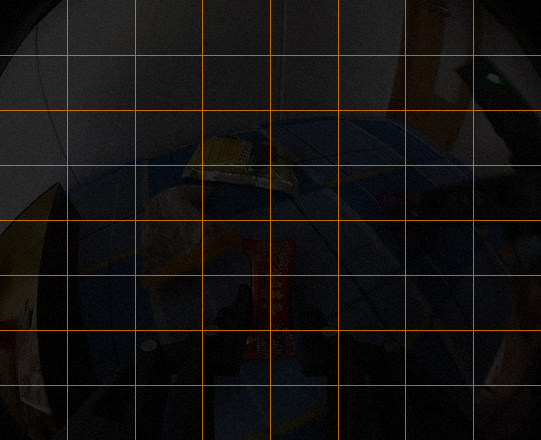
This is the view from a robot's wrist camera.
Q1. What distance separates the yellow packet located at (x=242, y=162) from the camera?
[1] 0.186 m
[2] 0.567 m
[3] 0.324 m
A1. [1]

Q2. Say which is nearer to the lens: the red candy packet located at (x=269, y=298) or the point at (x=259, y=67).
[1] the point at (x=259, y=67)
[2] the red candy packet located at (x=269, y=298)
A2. [2]

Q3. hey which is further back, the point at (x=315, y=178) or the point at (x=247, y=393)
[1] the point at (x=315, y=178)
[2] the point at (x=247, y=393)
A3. [1]

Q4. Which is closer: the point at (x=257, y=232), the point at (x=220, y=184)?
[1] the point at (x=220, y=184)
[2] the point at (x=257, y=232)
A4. [2]

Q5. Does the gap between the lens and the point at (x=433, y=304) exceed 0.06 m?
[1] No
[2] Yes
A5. [2]

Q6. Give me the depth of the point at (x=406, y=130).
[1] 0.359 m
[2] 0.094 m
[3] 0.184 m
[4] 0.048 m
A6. [1]

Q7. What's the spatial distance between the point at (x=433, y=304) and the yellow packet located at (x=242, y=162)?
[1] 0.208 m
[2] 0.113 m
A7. [1]

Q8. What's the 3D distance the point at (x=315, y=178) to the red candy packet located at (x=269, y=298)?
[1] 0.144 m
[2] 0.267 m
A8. [1]

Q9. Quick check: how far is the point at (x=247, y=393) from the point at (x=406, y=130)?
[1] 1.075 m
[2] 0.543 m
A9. [2]

